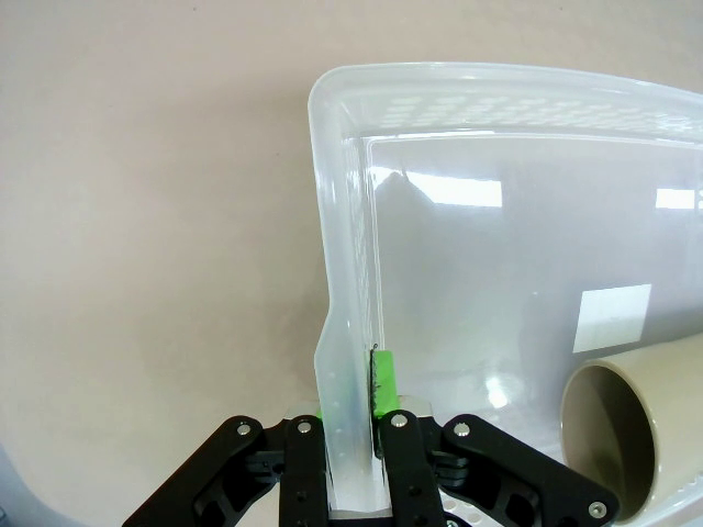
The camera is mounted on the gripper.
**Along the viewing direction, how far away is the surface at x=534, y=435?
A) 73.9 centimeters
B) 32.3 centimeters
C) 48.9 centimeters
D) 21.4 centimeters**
D)

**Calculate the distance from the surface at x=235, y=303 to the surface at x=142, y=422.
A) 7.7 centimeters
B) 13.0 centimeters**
B)

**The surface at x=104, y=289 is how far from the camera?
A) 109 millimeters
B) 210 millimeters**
B)

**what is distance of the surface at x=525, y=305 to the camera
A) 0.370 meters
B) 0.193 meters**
B)

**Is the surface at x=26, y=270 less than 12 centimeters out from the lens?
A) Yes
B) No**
B)

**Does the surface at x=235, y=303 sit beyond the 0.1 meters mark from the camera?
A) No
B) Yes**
B)

